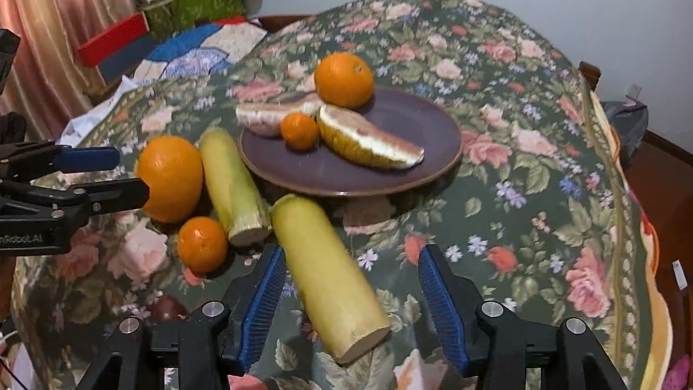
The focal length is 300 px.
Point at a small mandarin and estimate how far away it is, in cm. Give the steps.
Location: (300, 131)
Edges: (280, 131), (319, 131)
Span in pixels = 319 - 280 = 39 px
True span: about 3.4 cm
Depth = focal length * true span / span in pixels = 300 * 3.4 / 39 = 26.2 cm
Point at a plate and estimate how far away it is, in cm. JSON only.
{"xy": [423, 141], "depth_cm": 25.4}
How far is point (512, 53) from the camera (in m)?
0.412
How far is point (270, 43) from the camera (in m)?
0.565
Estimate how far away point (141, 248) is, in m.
0.187
